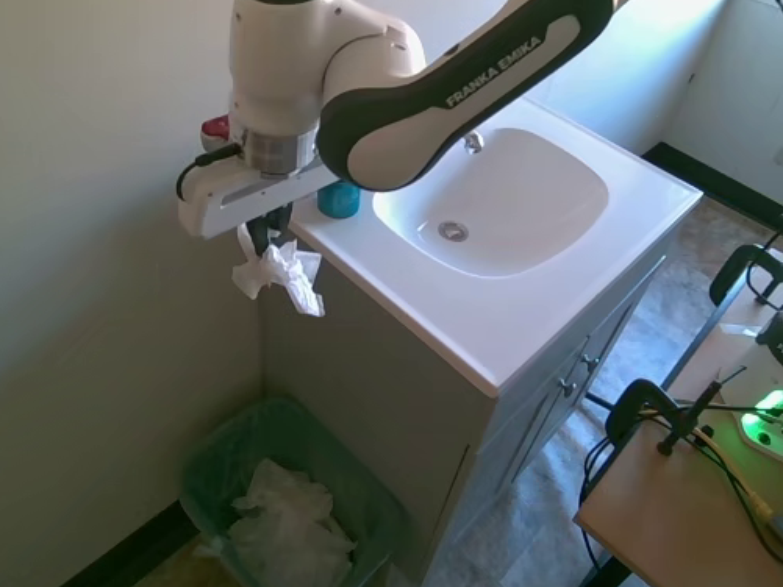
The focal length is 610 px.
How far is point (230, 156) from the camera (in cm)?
58.8
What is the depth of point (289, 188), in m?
0.665
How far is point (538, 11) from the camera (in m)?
0.441
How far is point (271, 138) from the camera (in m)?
0.567
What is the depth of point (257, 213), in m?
0.655
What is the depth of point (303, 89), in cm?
53.8
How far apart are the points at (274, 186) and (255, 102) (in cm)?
12.0
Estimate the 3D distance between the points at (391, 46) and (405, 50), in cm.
1.4
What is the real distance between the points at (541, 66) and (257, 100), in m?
0.247
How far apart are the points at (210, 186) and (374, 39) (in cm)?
20.5
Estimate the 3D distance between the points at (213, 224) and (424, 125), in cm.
26.0
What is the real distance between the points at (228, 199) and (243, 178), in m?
0.028
